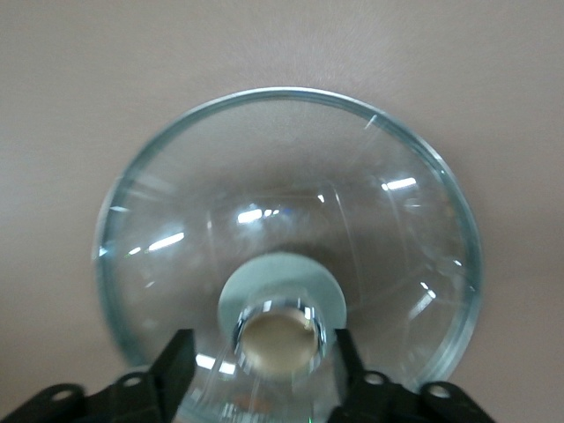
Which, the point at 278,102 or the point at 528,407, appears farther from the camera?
the point at 528,407

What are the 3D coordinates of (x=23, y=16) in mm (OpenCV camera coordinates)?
(-145, -111, 189)

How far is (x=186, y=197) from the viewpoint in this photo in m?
0.208

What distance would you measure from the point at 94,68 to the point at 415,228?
0.210 m

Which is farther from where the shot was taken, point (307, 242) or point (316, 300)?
point (307, 242)

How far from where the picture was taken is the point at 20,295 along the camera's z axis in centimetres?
23.0

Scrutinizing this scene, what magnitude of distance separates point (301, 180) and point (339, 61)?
0.069 metres

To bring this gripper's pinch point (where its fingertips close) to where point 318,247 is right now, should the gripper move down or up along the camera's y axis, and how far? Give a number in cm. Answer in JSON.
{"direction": "up", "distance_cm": 4.3}

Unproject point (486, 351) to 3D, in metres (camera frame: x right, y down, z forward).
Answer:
(0.133, 0.090, 0.224)

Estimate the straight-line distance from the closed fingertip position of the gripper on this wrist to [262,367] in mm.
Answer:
14

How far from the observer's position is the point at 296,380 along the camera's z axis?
0.233 m

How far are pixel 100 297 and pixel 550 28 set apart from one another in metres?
0.307

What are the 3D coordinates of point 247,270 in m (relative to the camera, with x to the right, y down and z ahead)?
(-0.022, 0.032, 0.197)

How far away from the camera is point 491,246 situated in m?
0.208

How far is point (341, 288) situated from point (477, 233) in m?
0.088

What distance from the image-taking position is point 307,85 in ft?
0.626

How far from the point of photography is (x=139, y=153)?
0.203 m

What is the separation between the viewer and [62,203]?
21.3 cm

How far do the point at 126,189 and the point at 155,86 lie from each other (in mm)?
64

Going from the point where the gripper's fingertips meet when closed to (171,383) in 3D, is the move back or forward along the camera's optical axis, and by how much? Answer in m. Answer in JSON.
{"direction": "back", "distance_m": 0.037}

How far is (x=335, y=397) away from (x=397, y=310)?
0.248ft

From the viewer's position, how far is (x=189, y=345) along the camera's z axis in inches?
5.95

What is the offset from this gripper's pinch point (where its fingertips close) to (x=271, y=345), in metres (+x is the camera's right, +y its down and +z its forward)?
(0.004, 0.001, 0.001)

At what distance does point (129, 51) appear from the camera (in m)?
0.191

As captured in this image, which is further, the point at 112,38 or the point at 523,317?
the point at 523,317
